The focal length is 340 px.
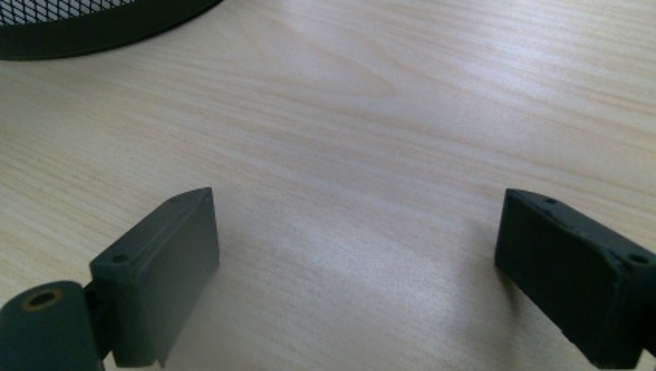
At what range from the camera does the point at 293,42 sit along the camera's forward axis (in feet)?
0.62

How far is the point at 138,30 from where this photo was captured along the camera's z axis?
19.5cm

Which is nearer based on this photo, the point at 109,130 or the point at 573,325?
the point at 573,325

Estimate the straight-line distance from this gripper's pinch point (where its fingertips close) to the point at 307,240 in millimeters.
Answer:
29

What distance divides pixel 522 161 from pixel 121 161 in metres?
0.18

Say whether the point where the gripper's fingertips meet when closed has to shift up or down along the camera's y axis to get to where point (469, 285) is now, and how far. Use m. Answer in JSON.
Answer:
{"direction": "down", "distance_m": 0.022}

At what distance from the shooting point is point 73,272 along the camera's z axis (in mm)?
116

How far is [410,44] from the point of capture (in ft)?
0.61

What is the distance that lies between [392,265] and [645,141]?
0.428 feet

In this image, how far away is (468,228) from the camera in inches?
5.01

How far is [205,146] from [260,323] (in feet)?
0.27

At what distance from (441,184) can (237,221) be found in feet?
0.28

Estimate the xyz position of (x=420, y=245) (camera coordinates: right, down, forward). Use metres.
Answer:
(0.034, 0.022, 0.125)

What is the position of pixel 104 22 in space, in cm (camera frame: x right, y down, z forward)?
(-12.7, -9.3, 19.0)

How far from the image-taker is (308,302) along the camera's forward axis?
4.59 inches

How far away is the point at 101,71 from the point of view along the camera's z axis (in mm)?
183

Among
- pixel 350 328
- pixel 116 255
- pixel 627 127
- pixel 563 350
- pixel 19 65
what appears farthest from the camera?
pixel 19 65

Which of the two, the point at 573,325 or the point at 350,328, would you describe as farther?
the point at 350,328

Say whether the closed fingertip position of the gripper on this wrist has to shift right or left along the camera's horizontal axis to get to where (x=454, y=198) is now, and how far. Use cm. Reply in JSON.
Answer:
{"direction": "right", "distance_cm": 4.2}

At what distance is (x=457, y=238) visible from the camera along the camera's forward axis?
0.12 m

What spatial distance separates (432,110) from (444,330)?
9.8 centimetres

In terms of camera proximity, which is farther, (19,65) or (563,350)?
(19,65)

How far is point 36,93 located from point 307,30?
15.0 centimetres

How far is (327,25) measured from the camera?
19.7cm

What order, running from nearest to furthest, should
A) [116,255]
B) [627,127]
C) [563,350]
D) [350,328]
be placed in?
[116,255] < [563,350] < [350,328] < [627,127]

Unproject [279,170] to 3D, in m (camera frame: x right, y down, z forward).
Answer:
(-0.021, -0.006, 0.147)

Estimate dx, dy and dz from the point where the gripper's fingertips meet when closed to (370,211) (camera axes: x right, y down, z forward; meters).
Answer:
(0.009, 0.004, 0.024)
